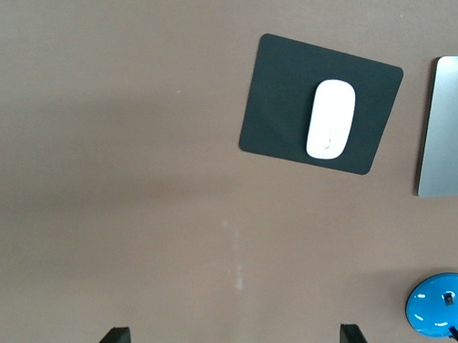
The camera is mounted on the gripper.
Prompt: Taking min over x of the image's centre point and the mouse at (334, 99), which would be picked, the centre or the object?
Response: The centre

Prompt: Suppose someone pokes the mouse at (334, 99) so it slides left in the picture; does it go toward the centre or away from the centre of the frame?
Response: Toward the centre

